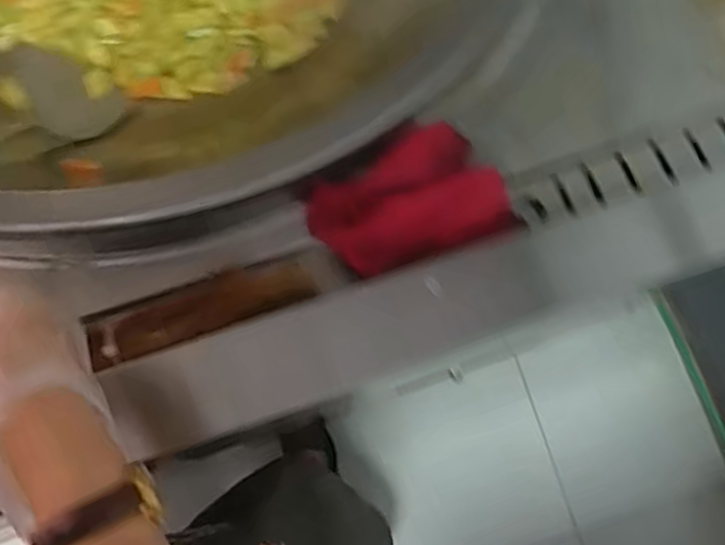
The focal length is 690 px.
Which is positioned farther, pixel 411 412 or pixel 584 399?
pixel 411 412

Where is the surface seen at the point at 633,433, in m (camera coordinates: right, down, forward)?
(0.438, 0.261, 1.111)

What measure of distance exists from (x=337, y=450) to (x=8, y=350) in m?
0.912

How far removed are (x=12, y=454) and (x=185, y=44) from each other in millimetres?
604

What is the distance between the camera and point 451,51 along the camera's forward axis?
553mm

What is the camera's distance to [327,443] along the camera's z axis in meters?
1.182

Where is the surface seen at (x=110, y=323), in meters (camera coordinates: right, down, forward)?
(-0.195, 0.039, 0.530)

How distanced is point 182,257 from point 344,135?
0.168 m

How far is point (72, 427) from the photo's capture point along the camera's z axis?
0.298 metres

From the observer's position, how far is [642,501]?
107.1cm

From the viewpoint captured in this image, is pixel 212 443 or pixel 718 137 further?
pixel 718 137

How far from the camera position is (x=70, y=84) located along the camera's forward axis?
2.397ft

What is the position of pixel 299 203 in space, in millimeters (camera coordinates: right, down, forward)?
(-53, -58, 574)

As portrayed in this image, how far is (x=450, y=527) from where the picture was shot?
46.78 inches

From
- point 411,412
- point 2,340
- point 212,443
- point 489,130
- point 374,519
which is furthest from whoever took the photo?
point 411,412

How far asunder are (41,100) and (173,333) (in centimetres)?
36.4

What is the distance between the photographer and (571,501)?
3.686ft

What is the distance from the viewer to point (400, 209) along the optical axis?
1.769 feet

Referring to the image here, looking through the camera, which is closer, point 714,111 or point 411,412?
point 714,111

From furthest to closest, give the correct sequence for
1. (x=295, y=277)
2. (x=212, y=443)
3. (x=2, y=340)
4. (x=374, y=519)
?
(x=374, y=519) > (x=295, y=277) > (x=212, y=443) > (x=2, y=340)

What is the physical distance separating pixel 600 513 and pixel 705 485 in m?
0.163

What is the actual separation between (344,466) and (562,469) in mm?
365

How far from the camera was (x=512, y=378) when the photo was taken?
1262mm
